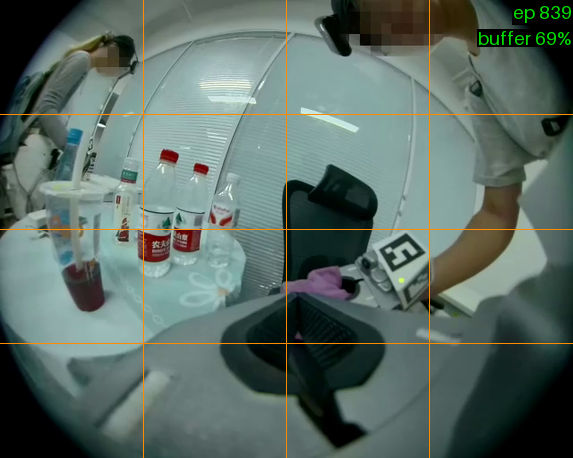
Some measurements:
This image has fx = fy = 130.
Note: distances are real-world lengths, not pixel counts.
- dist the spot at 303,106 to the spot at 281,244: 86 cm
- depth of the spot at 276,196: 74 cm
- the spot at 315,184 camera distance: 73 cm
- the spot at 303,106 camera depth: 66 cm
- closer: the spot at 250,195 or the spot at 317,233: The spot at 317,233
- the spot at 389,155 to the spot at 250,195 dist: 91 cm
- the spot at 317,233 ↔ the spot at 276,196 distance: 32 cm
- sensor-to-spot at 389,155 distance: 70 cm
